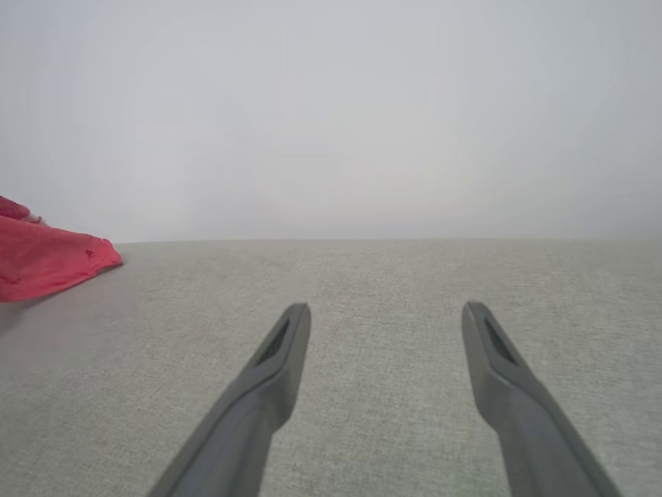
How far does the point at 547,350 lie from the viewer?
0.20m

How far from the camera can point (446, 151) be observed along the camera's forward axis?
17.65 inches

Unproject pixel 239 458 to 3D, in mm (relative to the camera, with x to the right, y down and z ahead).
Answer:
(-16, 38, 69)

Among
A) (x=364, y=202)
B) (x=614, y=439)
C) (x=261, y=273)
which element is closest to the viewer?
(x=614, y=439)

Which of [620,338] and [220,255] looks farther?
[220,255]

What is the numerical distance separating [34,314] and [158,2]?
1.292ft

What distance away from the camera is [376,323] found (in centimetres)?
26.0

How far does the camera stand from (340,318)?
27.5cm

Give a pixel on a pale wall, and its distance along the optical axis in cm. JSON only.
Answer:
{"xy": [378, 91], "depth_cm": 44.1}

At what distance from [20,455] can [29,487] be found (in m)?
0.03

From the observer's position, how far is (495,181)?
445mm

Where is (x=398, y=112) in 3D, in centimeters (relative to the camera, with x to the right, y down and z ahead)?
(8.1, -16.5, 44.5)

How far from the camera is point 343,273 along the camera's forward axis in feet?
1.09

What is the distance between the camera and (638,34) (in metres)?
0.32

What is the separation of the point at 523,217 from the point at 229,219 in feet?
1.45

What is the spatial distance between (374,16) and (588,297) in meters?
0.36

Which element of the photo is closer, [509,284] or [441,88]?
[509,284]

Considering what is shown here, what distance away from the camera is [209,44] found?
485 millimetres
